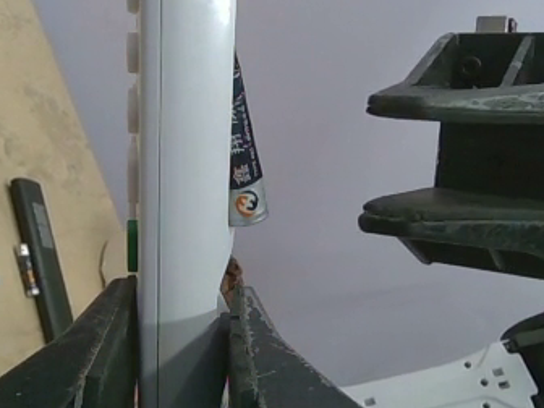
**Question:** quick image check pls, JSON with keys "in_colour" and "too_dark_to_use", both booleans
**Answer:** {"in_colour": true, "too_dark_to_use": false}

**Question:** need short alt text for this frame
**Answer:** Long white object held in black gripper jaws

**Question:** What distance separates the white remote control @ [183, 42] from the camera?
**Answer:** 10.8 centimeters.

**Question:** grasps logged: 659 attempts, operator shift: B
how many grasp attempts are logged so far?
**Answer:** 659 attempts

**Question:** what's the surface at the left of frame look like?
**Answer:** It's a tan or beige surface with some darker marks on it.

